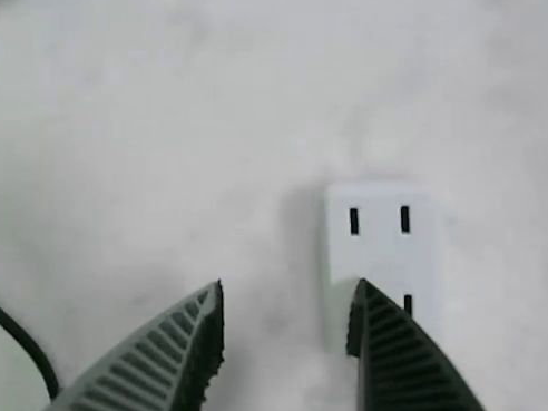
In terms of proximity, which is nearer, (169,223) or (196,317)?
(196,317)

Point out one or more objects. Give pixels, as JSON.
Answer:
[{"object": "white outlet socket", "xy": [378, 234]}]

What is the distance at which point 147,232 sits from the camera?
16.9 cm

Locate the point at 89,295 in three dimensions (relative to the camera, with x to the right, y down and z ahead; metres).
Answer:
(-0.064, 0.031, 0.172)

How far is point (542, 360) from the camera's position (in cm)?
16.1

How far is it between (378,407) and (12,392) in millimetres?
137

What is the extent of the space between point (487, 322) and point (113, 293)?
12.2 cm

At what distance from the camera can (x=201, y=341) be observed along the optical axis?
0.369 ft

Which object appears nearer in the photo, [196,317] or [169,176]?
[196,317]

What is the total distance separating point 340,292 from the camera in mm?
154

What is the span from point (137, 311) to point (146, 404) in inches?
3.27

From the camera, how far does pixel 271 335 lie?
0.17m

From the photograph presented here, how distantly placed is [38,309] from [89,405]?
9.8 cm

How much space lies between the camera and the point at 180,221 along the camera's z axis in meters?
0.17

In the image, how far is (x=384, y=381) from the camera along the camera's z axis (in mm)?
100

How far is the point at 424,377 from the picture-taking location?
10.1 centimetres

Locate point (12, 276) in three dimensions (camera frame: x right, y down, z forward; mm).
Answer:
(-92, 25, 174)
